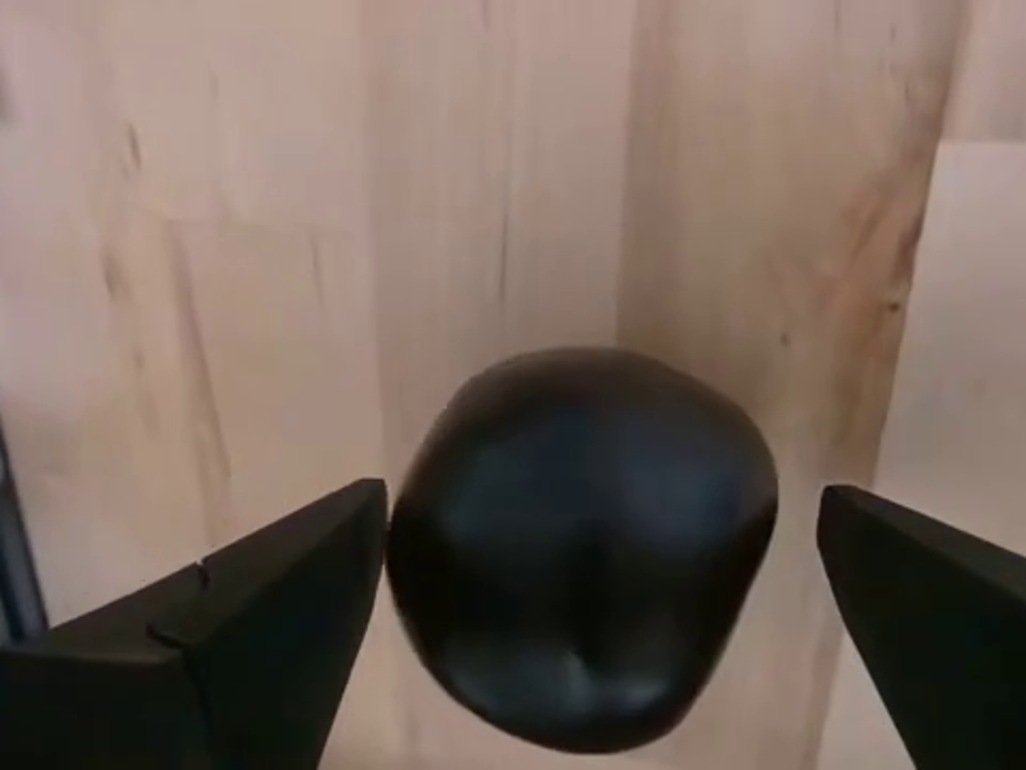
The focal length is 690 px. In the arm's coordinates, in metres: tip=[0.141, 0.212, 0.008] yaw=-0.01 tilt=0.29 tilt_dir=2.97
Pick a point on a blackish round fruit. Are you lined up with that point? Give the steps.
Blackish round fruit: pixel (582, 544)
Spot straight below the gripper: (617, 506)
Gap right in the picture ≈ -0.001 m
Gap up in the picture ≈ 0.006 m, ignoring height (the point only appears below the landing spot because of the viewpoint)
Picture right, in the arm's axes = (cos(yaw), sin(yaw)) = (cos(-0.01), sin(-0.01)) = (1.000, -0.010)
Picture up, in the arm's axes = (-sin(yaw), cos(yaw)) = (0.010, 1.000)
Move = gap right × picture right + gap up × picture up = -0.001 × (1.000, -0.010) + 0.006 × (0.010, 1.000) = (-0.001, 0.006) m
New position = tip + move = (0.141, 0.212) + (-0.001, 0.006) = (0.140, 0.218) m
Length of the move = √((-0.001)² + 0.006²) = 0.006 m
Lined up (within 0.02 m)? 0.006 < 0.02, so yes
